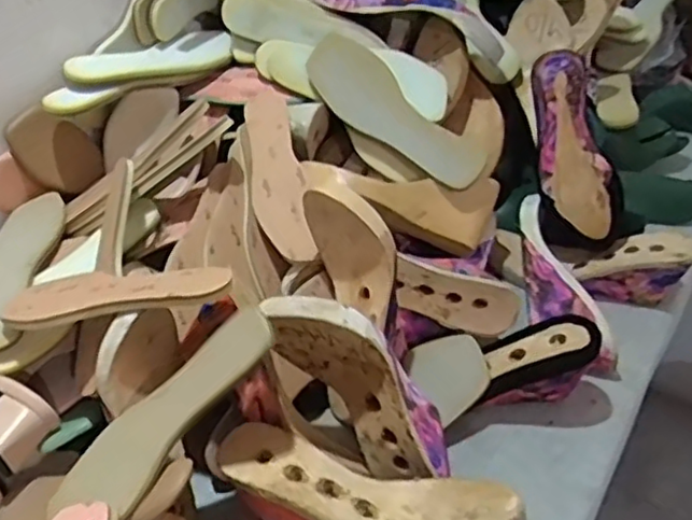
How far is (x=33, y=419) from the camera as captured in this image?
60.6 centimetres

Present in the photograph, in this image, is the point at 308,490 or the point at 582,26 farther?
the point at 582,26

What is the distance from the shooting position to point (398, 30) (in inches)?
34.57

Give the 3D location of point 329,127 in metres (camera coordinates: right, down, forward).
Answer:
(-0.020, -0.160, 0.829)

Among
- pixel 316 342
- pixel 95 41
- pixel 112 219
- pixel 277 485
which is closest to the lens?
pixel 277 485

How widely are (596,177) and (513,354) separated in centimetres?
24.5

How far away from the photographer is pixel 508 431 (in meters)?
0.709

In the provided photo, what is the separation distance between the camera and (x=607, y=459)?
0.699 meters

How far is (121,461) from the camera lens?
0.550 metres

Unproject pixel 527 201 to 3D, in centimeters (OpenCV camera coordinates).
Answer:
(21.6, -7.0, 84.5)

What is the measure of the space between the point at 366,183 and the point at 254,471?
1.100 ft

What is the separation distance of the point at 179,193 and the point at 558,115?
446 mm

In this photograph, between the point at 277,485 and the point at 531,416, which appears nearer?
the point at 277,485

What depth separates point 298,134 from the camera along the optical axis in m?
0.795

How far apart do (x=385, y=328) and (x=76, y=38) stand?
19.26 inches

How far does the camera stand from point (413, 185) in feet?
2.505

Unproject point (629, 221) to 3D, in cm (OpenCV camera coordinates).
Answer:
(33.5, -4.7, 85.3)

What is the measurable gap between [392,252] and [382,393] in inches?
5.04

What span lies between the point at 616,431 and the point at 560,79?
1.270ft

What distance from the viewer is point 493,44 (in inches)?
33.33

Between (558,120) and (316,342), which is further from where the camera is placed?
(558,120)

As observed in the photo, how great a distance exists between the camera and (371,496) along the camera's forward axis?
22.05 inches

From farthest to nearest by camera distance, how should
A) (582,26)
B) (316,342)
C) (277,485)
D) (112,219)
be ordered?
(582,26)
(112,219)
(316,342)
(277,485)
